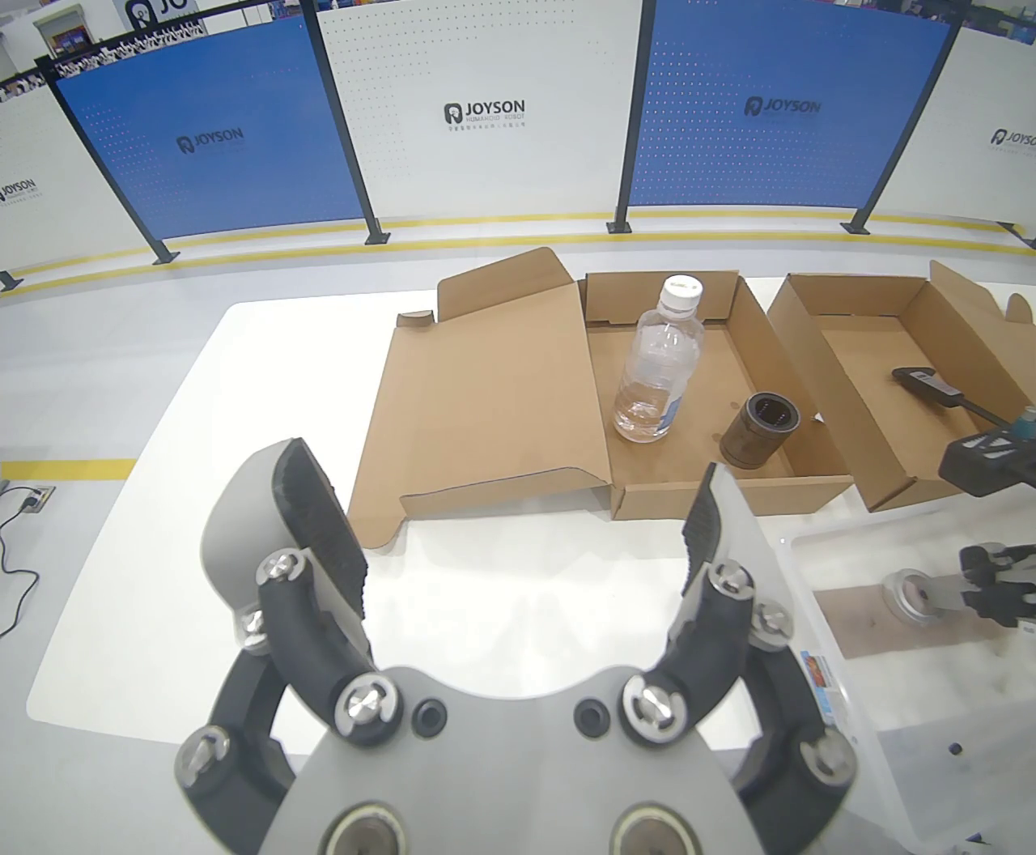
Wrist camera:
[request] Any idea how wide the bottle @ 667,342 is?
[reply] 57 mm
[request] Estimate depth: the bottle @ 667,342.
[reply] 324 mm
